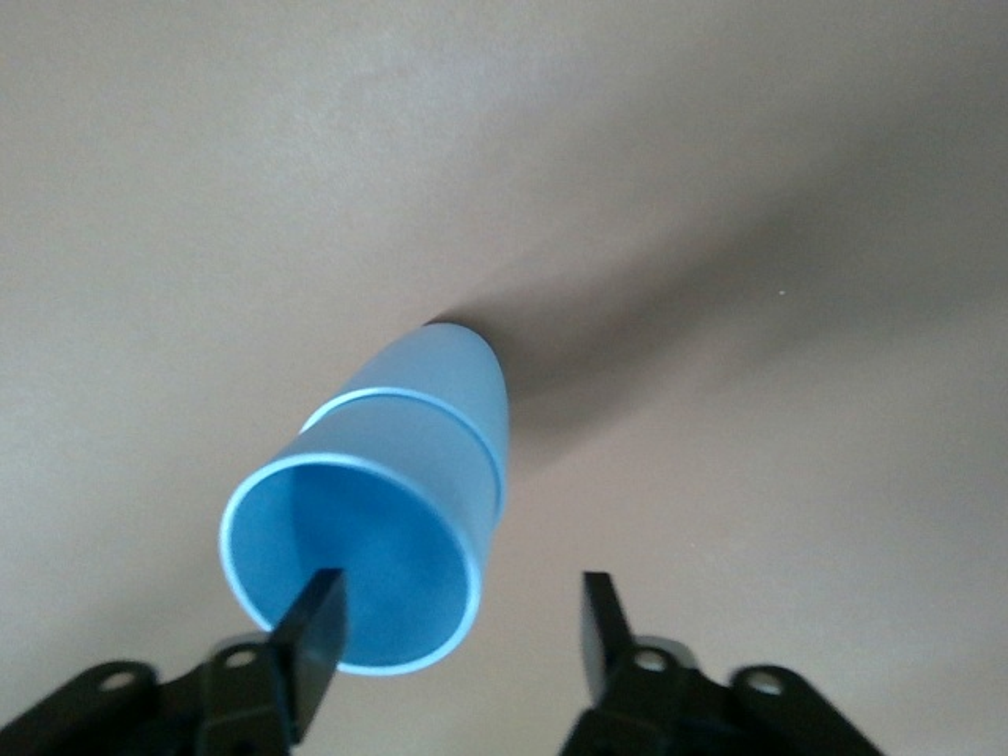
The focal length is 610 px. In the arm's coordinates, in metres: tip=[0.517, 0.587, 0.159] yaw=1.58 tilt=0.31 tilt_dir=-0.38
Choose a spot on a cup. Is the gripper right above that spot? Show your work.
Cup: pixel (394, 531)
Going straight down, the gripper lands at: (475, 569)
Offset right in the picture ~ -0.036 m
Offset up in the picture ~ -0.018 m (as if seen from straight overhead; perspective puts the point's pixel above the landing spot)
Picture right, in the arm's axes = (cos(yaw), sin(yaw)) = (cos(1.58), sin(1.58)) = (-0.009, 1.000)
Picture up, in the arm's axes = (-sin(yaw), cos(yaw)) = (-1.000, -0.009)
Move = offset right * picture right + offset up * picture up = -0.036 * (-0.009, 1.000) + (-0.018) * (-1.000, -0.009) = (0.018, -0.036) m
Target = tip + move = (0.517, 0.587) + (0.018, -0.036) = (0.535, 0.551) m
Distance to move = sqrt(0.018**2 + (-0.036)**2) = 0.040 m
Lined up (within 0.02 m)? 0.040 >= 0.02, so no
